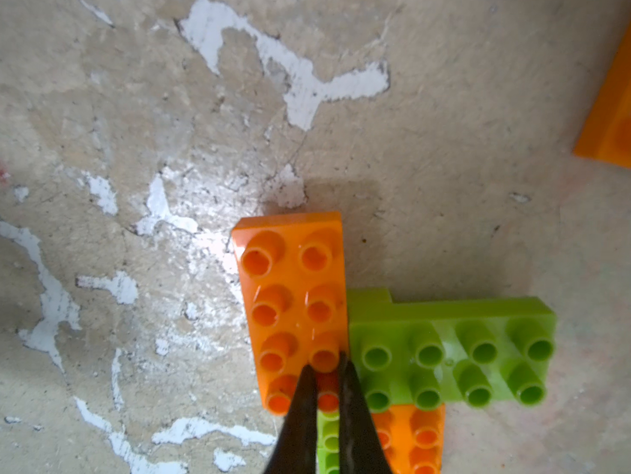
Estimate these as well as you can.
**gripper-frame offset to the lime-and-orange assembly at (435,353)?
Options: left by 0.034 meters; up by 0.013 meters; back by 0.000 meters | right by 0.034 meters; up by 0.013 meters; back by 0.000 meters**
right by 0.034 meters; up by 0.013 meters; back by 0.000 meters

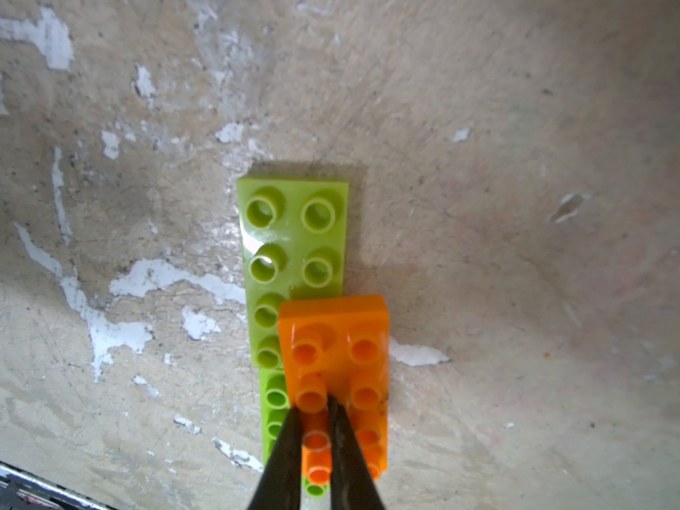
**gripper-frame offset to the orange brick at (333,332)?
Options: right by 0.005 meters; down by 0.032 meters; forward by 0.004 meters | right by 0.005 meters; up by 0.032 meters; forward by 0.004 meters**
right by 0.005 meters; up by 0.032 meters; forward by 0.004 meters

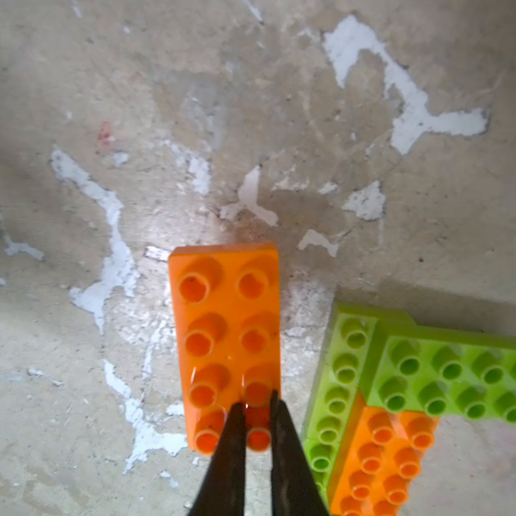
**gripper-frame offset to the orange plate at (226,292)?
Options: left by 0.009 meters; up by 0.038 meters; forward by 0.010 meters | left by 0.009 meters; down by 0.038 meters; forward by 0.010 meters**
left by 0.009 meters; up by 0.038 meters; forward by 0.010 meters

